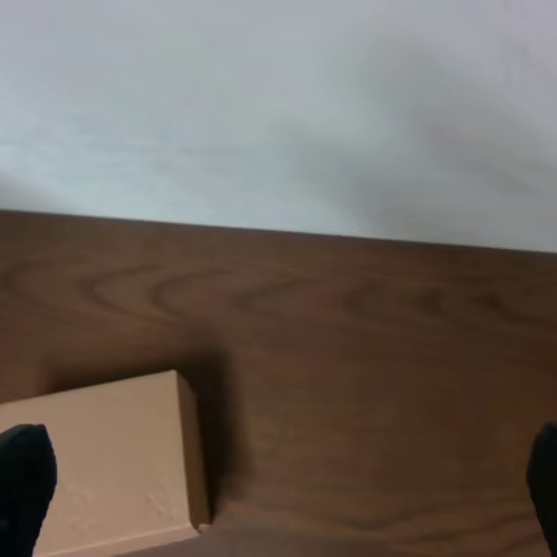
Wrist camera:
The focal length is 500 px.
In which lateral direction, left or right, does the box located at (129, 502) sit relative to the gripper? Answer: left
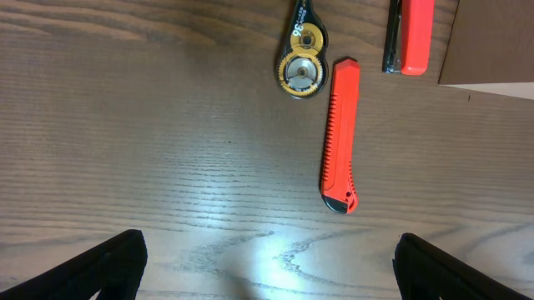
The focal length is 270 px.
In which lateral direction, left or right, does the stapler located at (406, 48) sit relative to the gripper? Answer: right
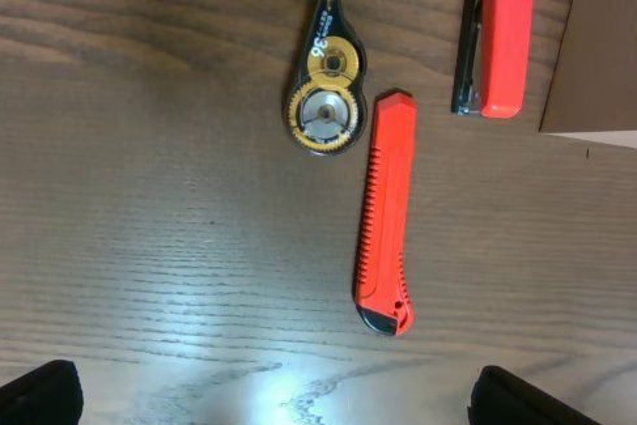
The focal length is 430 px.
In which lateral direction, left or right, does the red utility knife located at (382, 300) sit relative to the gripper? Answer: right
